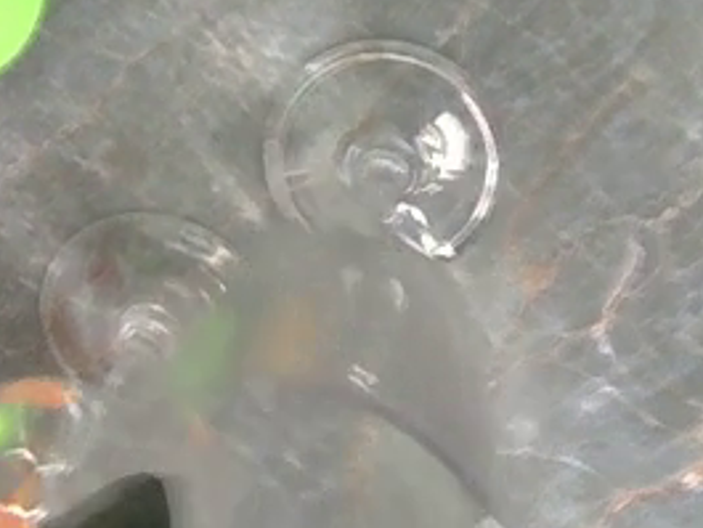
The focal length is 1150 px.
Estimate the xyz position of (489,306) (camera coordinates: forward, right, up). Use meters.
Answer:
(0.355, 0.043, -0.013)

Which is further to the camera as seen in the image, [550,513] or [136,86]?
[550,513]

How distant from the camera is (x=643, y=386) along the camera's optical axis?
0.362 m

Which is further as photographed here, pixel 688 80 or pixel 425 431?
pixel 425 431

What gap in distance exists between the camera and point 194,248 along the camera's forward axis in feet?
1.165

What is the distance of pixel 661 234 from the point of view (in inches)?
13.53

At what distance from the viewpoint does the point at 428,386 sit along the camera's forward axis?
1.203 ft

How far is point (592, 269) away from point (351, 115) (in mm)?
86

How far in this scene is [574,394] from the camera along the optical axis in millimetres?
365

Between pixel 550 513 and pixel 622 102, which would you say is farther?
pixel 550 513

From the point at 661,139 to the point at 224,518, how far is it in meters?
0.190

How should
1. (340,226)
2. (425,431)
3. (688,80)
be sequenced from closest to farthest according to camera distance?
(688,80) < (340,226) < (425,431)

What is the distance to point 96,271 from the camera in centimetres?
36.0

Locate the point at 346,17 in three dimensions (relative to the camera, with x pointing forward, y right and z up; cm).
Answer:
(32.8, 0.0, 6.8)

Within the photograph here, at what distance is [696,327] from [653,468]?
0.172 feet

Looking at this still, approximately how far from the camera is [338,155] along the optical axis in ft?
1.123

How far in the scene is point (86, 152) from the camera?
1.140 feet

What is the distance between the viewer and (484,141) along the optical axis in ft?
1.107

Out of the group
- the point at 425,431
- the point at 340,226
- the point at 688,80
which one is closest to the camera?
the point at 688,80

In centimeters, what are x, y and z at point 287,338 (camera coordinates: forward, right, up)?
(36.4, -1.9, -2.4)

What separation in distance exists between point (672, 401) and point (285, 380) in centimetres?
12.5

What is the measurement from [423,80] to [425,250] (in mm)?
51

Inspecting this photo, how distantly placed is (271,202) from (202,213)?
2.1 cm
